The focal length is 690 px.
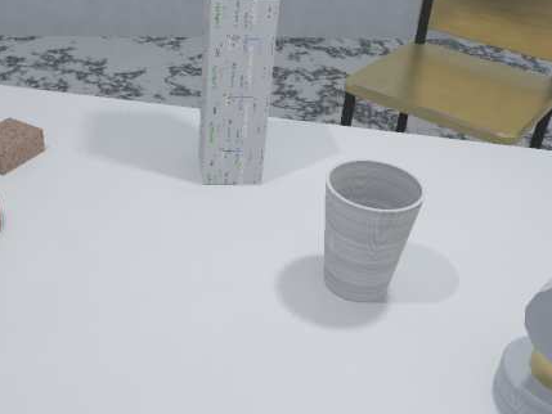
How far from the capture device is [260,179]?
77.6 centimetres

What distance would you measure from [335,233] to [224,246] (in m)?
0.131

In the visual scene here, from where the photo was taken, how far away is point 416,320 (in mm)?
620

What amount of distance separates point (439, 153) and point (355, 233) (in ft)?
1.115

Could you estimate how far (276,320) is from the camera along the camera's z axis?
60.0 cm

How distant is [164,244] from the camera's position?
0.672 meters

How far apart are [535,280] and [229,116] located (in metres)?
0.339

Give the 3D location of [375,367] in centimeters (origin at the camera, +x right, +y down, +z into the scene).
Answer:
(7.8, 12.8, 56.9)

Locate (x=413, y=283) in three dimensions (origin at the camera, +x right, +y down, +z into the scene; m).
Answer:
(0.127, 0.071, 0.662)

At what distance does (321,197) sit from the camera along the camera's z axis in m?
0.771

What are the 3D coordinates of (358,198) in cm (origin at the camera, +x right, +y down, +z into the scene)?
(7.5, -0.8, 64.5)

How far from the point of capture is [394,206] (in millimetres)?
636

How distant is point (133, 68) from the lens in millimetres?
2823

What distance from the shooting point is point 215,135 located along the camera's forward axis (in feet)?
2.412

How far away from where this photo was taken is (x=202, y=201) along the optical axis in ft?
2.434
